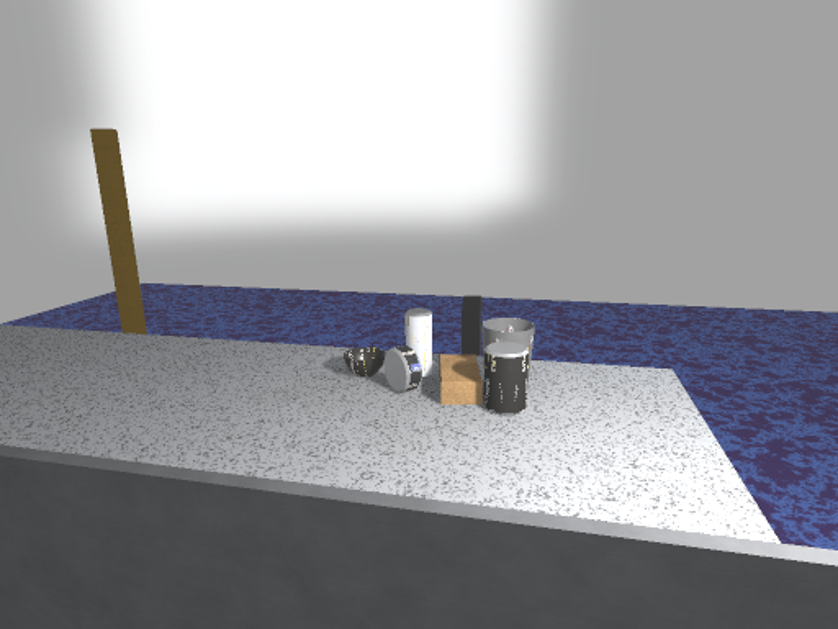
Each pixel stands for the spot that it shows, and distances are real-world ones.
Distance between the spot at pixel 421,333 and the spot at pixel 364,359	15.7 centimeters
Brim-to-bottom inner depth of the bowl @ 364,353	3.6 centimeters
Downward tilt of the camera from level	15°
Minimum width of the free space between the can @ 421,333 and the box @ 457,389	1.5 centimeters
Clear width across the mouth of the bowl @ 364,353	7.9 centimeters
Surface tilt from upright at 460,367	90°
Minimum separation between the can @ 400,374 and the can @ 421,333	2.7 centimeters
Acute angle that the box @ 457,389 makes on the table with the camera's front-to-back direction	1°
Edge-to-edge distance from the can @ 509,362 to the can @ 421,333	15.5 centimeters
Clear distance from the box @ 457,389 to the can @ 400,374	3.4 centimeters
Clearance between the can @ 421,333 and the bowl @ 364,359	4.1 centimeters
